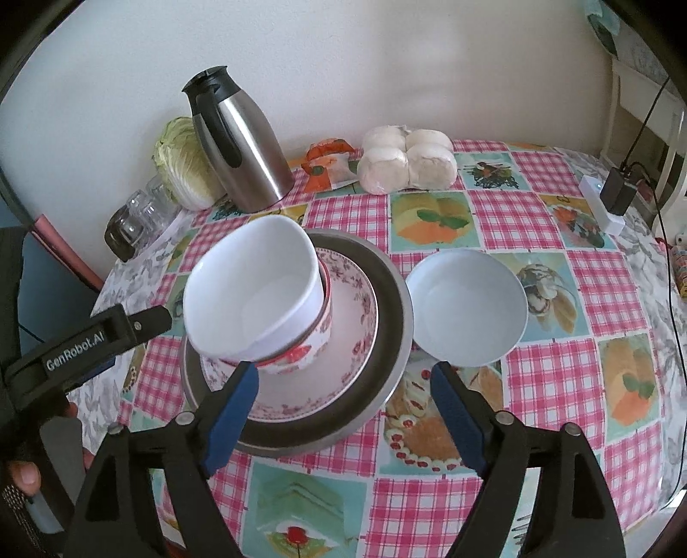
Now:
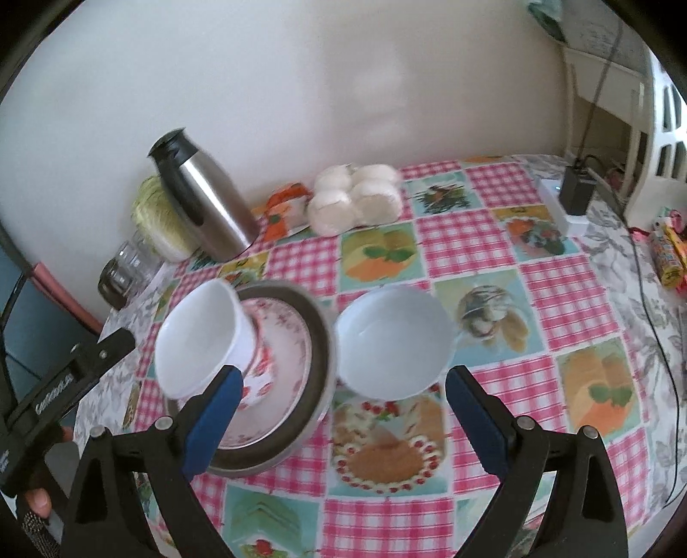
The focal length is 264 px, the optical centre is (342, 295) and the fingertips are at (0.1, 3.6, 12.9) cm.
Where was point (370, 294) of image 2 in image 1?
[438, 255]
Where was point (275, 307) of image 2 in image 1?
[327, 259]
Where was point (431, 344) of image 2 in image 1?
[504, 312]
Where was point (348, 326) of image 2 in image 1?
[417, 284]
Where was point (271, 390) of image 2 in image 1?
[325, 351]
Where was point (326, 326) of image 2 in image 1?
[398, 283]
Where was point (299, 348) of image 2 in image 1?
[361, 304]
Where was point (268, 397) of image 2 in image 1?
[321, 360]
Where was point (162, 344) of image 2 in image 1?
[193, 291]
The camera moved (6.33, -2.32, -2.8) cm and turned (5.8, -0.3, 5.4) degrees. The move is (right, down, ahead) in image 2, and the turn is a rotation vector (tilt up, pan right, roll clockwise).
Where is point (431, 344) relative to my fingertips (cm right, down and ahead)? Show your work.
Match in image 1: (504, 312)
Lens distortion: too large to triangulate
Estimated depth ≈ 23.6 cm
Right of the camera ≈ 8.4 cm
Down from the camera ≈ 4.6 cm
Offset = (right, down, depth) - fingertips = (8.4, 4.6, 23.6) - (0.1, 3.6, 12.9) = (8.3, 1.0, 10.7) cm
Between the fingers? no
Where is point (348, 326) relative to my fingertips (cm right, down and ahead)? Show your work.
Match in image 1: (417, 284)
Lens distortion: small
Corrected for the turn = (417, 284) rotated by (-5.8, 0.3, -5.4) degrees = (418, 304)
Parallax in x = 418 - 348 = 70 px
Pixels from centre = 418 - 342 = 76 px
Depth = (focal length · move right - pixels from centre · move ahead) / parallax = (264 · 6.33 - 76 · (-2.8)) / 70 = (1671.12 - (-212.8)) / 70 = 1883.92 / 70 = 26.9 cm
Right of the camera = (x - centre x) · depth / focal length = (348 - 342) · 26.9 / 264 = 0.6 cm
Down from the camera = (y - centre y) · depth / focal length = (326 - 295) · 26.9 / 264 = 3.2 cm
Offset = (right, down, depth) - fingertips = (0.6, 3.2, 26.9) - (0.1, 3.6, 12.9) = (0.5, -0.4, 14.0) cm
Between the fingers? no
